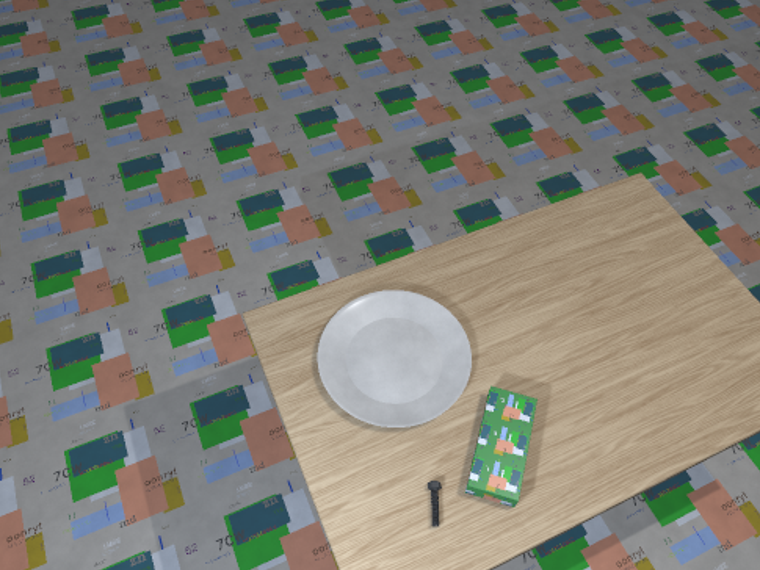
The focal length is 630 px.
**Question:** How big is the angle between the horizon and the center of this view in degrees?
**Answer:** 56 degrees

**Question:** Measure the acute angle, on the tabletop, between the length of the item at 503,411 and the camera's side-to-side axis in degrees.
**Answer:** 73 degrees

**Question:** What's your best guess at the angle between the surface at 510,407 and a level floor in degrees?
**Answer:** 0 degrees

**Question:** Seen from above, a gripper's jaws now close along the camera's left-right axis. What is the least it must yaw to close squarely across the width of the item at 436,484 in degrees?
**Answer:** 0 degrees

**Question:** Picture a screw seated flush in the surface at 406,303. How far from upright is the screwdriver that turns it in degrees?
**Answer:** 20 degrees

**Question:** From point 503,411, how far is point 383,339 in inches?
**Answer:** 10 inches

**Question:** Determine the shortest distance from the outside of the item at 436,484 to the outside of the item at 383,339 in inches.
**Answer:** 4 inches

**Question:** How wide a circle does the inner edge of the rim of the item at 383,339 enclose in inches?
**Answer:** 10 inches

